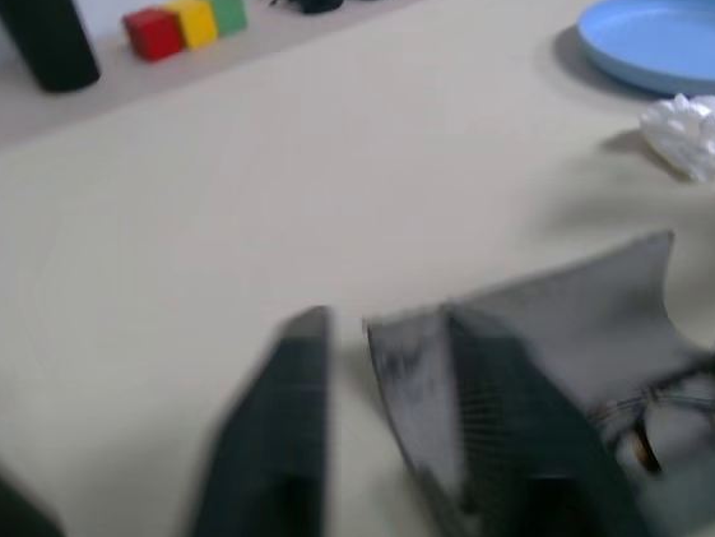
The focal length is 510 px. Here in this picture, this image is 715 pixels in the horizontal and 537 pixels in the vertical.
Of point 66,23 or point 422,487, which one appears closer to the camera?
point 422,487

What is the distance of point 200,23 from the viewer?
1.799 ft

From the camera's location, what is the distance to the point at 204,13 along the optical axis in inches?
21.46

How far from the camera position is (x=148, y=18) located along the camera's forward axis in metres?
0.52

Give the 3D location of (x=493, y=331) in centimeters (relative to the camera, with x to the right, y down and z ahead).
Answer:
(2.2, 1.0, 8.3)

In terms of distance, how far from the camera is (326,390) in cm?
6.9

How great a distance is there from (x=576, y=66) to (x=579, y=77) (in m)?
0.02

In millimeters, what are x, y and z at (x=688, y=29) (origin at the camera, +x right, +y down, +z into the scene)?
(315, -227, 489)

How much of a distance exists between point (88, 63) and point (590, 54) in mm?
471

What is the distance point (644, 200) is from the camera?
322 mm

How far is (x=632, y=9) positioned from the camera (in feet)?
1.64

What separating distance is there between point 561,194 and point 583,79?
0.17 m

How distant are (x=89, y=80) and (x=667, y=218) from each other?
0.52 meters

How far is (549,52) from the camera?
479mm

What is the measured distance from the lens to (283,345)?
0.263ft

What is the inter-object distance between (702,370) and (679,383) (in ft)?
0.04

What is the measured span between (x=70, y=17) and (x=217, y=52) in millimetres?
141

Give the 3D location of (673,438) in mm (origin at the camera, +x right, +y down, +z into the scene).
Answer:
(125, 67, 200)

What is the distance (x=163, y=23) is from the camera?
0.52 metres
